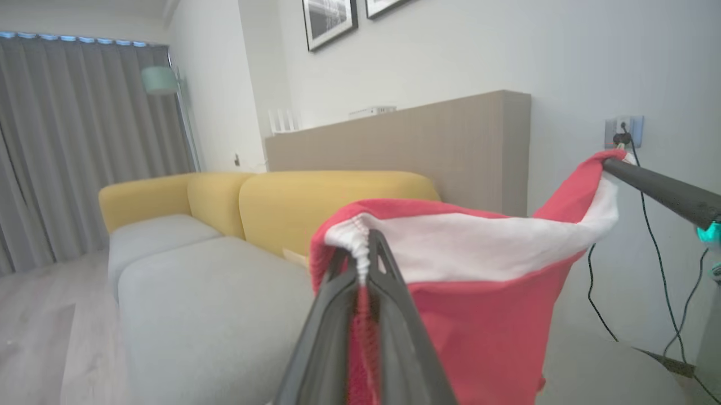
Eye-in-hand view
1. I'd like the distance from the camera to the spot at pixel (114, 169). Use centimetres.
About 275.9 cm.
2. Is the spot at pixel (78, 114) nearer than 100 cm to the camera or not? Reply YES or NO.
NO
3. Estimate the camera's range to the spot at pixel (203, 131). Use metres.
2.670 m, roughly.
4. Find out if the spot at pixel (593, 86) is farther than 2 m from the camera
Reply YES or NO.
NO
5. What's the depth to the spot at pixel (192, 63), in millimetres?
It's roughly 2470 mm from the lens.
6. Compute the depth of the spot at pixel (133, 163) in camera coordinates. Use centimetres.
286.7 cm, roughly.
